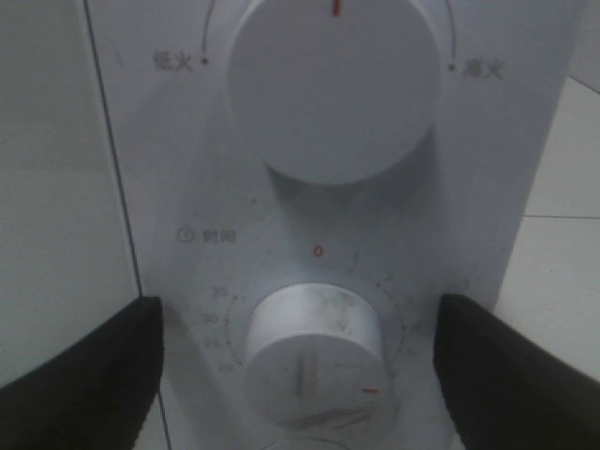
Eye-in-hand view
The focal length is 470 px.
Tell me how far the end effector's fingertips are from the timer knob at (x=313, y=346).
The timer knob at (x=313, y=346) is 0.8cm away.
